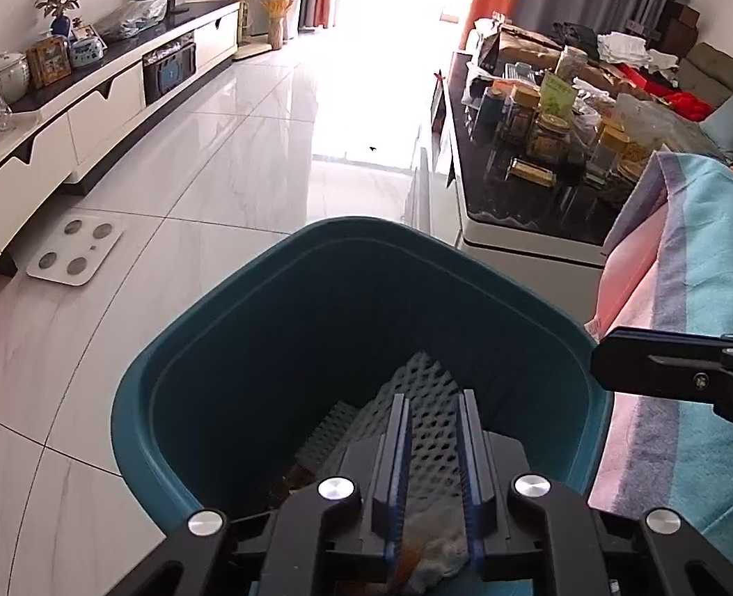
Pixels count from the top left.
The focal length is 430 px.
The cluttered dark desk @ <518, 202> is how far from the camera?
A) 50.7 inches
B) 87.6 inches
C) 29.3 inches
-> C
The spot at <540, 558> is how far from the camera?
A) 1.2 inches
B) 1.6 inches
C) 2.3 inches
-> C
The spot at <135, 159> is how far from the camera?
A) 13.2 inches
B) 53.7 inches
C) 33.7 inches
D) 21.1 inches
-> B
The spot at <633, 32> is how far from the camera?
A) 83.4 inches
B) 141.9 inches
C) 241.7 inches
-> A
The spot at <115, 184> is how far from the camera?
A) 49.4 inches
B) 26.3 inches
C) 14.0 inches
D) 92.6 inches
-> A
The spot at <486, 78> is how far from the camera?
A) 89.4 inches
B) 42.3 inches
-> B
